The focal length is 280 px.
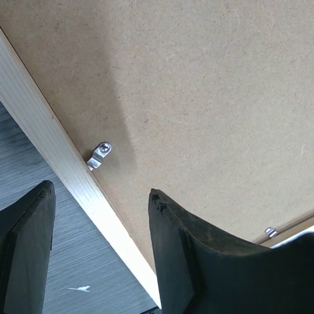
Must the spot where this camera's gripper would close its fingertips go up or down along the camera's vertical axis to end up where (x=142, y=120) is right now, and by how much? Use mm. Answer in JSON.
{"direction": "up", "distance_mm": 39}

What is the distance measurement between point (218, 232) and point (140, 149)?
3.66 inches

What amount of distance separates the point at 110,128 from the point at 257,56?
3.62 inches

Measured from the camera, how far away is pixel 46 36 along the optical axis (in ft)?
0.380

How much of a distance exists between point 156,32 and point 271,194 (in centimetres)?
18.4

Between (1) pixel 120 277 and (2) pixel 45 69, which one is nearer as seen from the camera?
(2) pixel 45 69

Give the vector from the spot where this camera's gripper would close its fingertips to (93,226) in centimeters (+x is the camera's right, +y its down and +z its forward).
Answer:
(-1.8, 3.2, 5.5)

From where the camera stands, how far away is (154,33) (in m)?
0.136

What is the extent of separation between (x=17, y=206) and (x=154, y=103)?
3.59 inches

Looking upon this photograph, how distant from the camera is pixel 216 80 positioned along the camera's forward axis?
167mm

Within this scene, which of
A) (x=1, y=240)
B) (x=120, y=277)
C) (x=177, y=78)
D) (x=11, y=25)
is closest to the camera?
(x=1, y=240)

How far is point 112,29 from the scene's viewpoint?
12.6 cm

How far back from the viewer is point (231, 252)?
0.067 m

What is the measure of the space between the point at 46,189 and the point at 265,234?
0.800 ft

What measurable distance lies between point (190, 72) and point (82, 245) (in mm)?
145

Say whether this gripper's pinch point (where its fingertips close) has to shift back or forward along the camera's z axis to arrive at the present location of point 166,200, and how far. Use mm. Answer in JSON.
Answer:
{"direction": "back", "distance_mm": 24}

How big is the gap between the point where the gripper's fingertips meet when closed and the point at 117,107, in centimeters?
4.6

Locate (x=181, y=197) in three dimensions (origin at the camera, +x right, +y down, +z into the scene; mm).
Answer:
(18, 31, 218)

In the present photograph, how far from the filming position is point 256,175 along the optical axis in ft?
0.775

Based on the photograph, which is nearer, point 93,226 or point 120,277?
point 93,226

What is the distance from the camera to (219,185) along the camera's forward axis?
22.6cm

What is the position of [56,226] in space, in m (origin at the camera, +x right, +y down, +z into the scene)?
(-0.069, 0.048, 0.186)

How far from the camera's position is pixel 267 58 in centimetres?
17.2

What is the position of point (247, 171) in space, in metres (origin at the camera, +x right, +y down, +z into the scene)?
(0.067, 0.011, 0.229)

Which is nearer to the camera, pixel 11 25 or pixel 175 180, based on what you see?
pixel 11 25

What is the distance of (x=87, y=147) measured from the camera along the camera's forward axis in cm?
15.8

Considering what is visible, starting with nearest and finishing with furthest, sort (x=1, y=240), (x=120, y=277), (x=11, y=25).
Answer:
(x=1, y=240), (x=11, y=25), (x=120, y=277)
